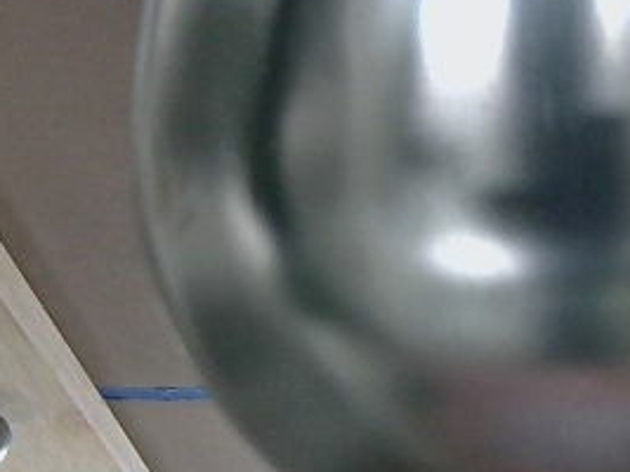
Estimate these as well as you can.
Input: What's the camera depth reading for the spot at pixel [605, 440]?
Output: Approx. 91 millimetres.
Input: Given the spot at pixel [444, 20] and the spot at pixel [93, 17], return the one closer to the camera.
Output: The spot at pixel [444, 20].
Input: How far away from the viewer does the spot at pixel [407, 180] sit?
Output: Approx. 90 millimetres.
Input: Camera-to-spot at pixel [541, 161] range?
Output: Approx. 86 millimetres.
